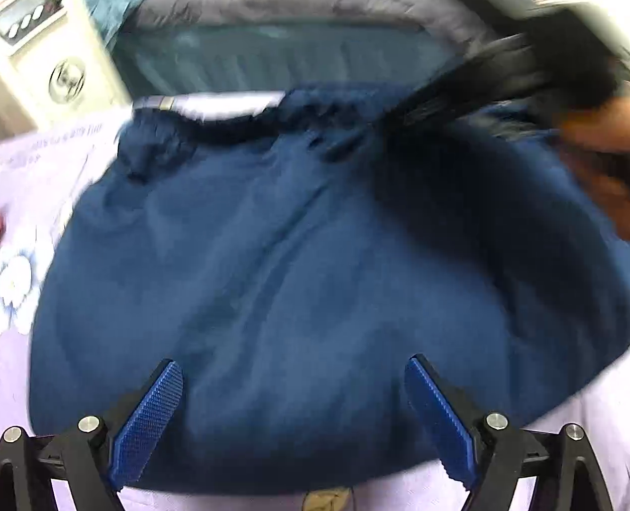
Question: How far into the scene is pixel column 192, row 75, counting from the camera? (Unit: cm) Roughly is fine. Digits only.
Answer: 102

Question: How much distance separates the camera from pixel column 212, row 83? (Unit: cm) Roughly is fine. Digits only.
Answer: 103

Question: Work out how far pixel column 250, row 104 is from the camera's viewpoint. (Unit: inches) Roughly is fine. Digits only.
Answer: 14

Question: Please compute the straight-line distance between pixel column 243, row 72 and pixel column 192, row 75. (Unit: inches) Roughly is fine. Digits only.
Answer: 10

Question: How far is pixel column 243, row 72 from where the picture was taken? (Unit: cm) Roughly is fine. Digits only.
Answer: 94

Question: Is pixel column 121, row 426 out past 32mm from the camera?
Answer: yes

